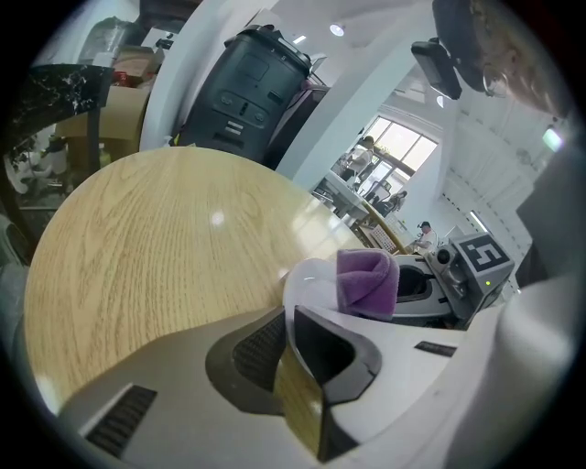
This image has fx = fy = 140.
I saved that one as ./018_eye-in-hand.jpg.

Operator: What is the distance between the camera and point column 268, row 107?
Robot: 0.657 m
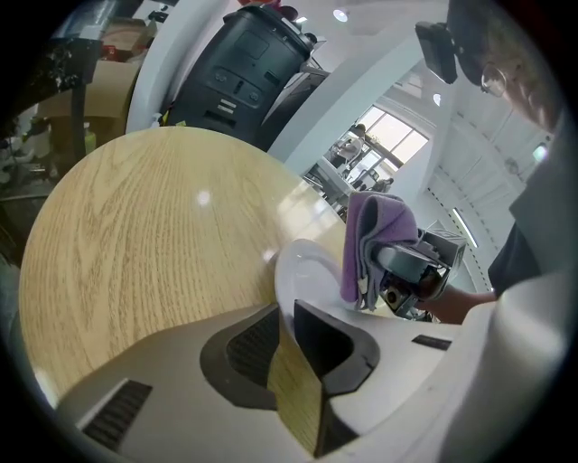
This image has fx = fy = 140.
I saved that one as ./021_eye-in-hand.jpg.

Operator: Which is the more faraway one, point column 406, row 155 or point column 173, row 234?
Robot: point column 406, row 155
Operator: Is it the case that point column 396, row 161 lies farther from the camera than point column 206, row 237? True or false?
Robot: true
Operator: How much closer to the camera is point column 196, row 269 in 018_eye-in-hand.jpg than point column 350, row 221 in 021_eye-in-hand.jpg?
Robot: 0.040 m
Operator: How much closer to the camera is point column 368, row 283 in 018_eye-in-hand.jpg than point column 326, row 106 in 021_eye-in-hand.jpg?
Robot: 0.436 m
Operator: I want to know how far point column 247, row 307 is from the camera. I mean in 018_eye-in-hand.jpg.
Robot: 0.096 m
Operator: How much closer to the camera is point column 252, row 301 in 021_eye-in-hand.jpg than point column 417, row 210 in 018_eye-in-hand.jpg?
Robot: 3.235 m
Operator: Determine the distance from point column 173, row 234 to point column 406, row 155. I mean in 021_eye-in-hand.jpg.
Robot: 5.691 m
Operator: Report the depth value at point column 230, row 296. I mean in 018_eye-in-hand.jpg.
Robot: 0.093 m
